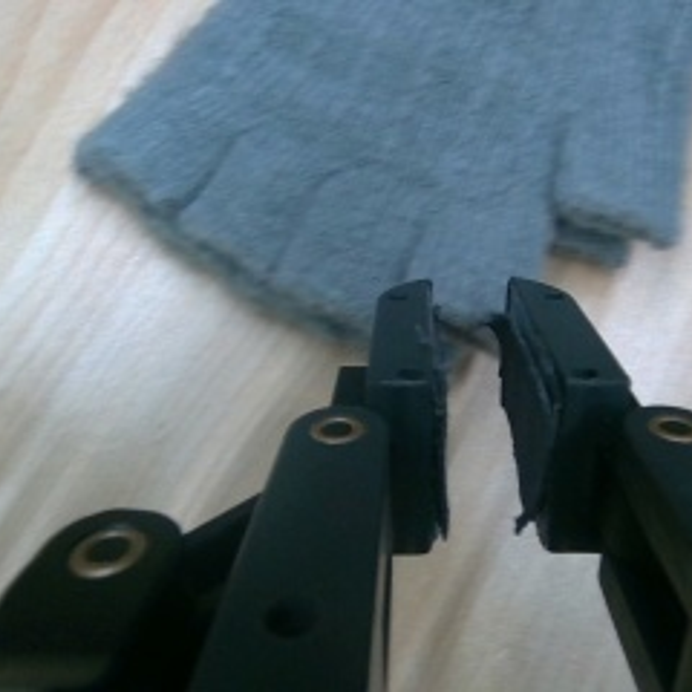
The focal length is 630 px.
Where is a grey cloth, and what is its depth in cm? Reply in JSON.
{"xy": [361, 145], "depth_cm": 14.2}
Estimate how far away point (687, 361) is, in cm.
13.9
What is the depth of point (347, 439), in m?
0.074
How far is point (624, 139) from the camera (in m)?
0.148
